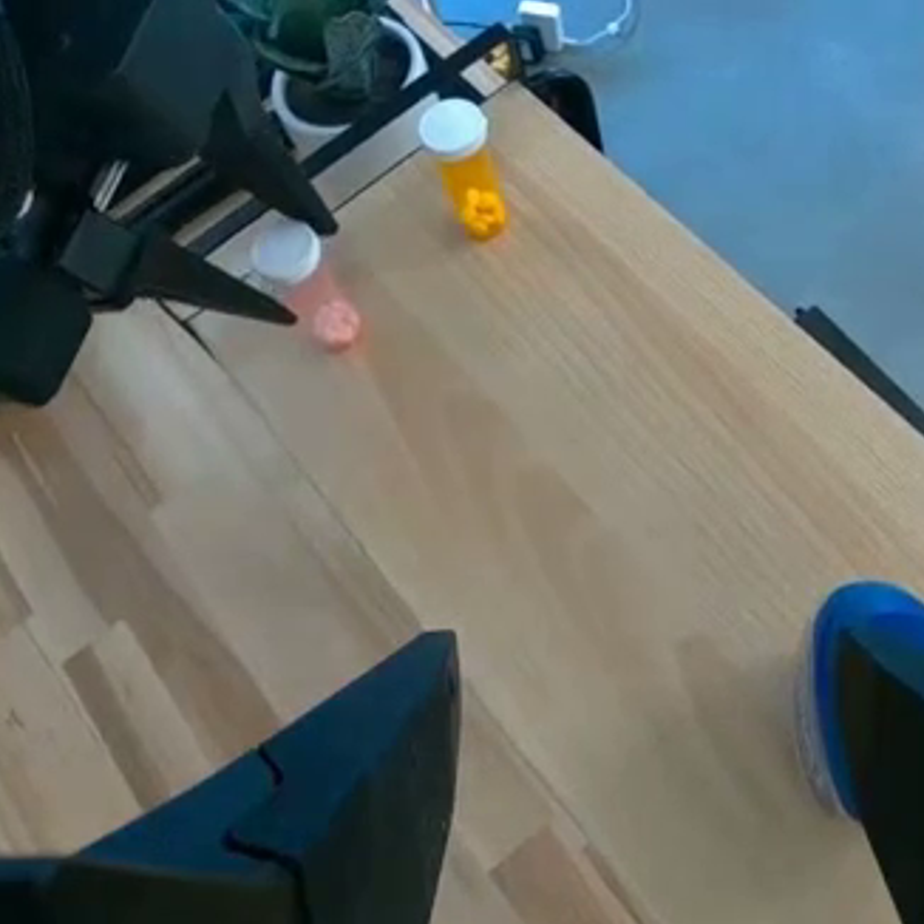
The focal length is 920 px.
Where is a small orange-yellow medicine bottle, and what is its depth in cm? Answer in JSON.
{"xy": [452, 126], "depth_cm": 36.3}
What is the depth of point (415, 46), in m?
0.49
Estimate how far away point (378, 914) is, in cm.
7.5
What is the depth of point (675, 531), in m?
0.36
